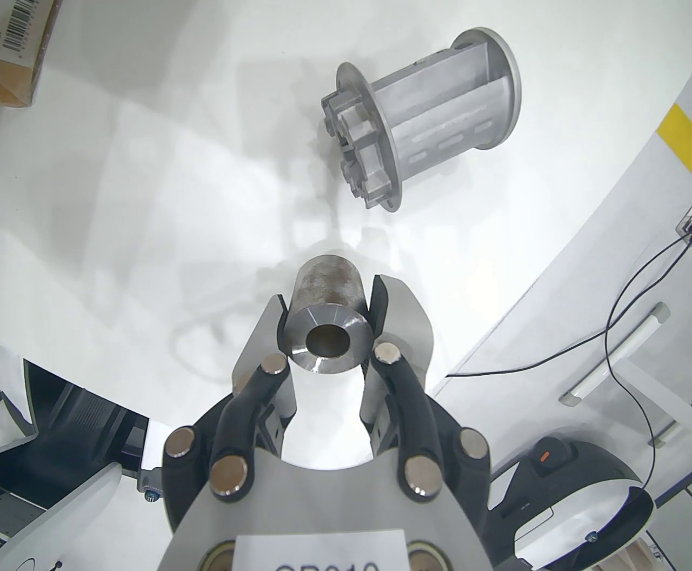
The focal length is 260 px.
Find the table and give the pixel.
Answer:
(135, 189)

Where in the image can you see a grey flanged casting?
(427, 122)

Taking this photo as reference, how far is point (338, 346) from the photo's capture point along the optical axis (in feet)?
0.57
